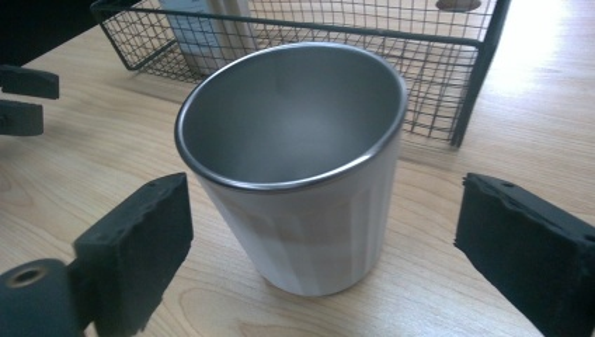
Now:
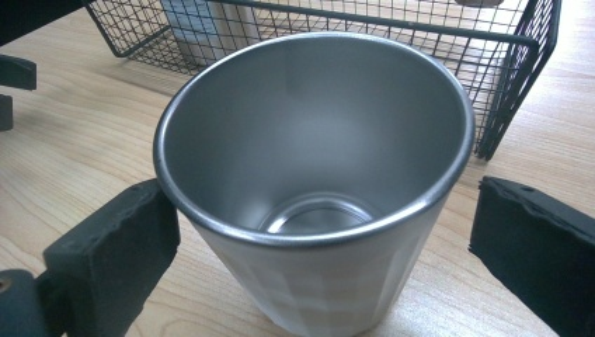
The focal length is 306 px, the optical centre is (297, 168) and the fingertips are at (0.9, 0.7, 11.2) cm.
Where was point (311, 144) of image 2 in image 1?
[299, 136]
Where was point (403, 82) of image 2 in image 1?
[365, 80]
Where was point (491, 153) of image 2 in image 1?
[460, 140]
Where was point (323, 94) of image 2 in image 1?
[305, 93]
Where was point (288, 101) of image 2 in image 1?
[277, 101]
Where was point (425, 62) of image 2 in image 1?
[377, 64]
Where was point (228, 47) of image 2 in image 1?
[228, 57]
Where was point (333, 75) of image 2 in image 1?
[312, 77]
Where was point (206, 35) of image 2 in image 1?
[209, 48]
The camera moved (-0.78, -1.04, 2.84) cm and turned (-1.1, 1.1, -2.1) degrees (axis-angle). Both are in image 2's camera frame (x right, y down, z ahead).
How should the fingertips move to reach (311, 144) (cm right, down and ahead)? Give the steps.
Match in image 1: (299, 136)
Lens distortion: small
Corrected for the turn = (299, 136) rotated by (1.1, -1.1, 2.1) degrees = (294, 130)
Disparity in x = 294 - 311 = -17 px
Pixels from centre = 294 - 297 = -3 px
Depth = (focal length · move right - pixels from centre · move ahead) / disparity = (306 · (-0.78) - (-3) · 2.84) / (-17) = (-238.68 - (-8.52)) / (-17) = -230.16 / (-17) = 13.5 cm
Right of the camera = (x - centre x) · depth / focal length = (311 - 297) · 13.5 / 306 = 0.6 cm
Down from the camera = (y - centre y) · depth / focal length = (144 - 168) · 13.5 / 306 = -1.1 cm
From the fingertips = (right, down, depth) - fingertips = (0.6, -1.1, 13.5) - (0.9, 0.7, 11.2) = (-0.3, -1.8, 2.3) cm
Would closing now pinch that exact spot? no
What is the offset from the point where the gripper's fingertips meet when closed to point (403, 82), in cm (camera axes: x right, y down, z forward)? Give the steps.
Match in image 1: (365, 80)
Lens distortion: small
Corrected for the turn = (365, 80) rotated by (1.1, -1.1, 2.1) degrees = (363, 76)
Disparity in x = 363 - 403 = -40 px
Pixels from centre = 363 - 297 = 66 px
Depth = (focal length · move right - pixels from centre · move ahead) / disparity = (306 · (-0.78) - 66 · 2.84) / (-40) = (-238.68 - 187.44) / (-40) = -426.12 / (-40) = 10.7 cm
Right of the camera = (x - centre x) · depth / focal length = (403 - 297) · 10.7 / 306 = 3.7 cm
Down from the camera = (y - centre y) · depth / focal length = (82 - 168) · 10.7 / 306 = -3.0 cm
From the fingertips = (right, down, depth) - fingertips = (3.7, -3.0, 10.7) - (0.9, 0.7, 11.2) = (2.8, -3.7, -0.5) cm
Would closing now pinch that exact spot? no
